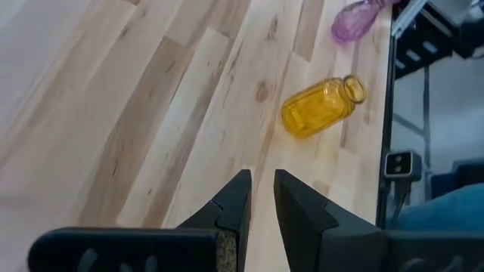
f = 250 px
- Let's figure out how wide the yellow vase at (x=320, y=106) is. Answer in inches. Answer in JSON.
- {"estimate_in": 2}
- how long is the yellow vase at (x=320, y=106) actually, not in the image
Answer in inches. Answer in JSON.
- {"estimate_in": 5}
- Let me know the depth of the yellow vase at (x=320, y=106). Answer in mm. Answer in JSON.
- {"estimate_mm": 303}
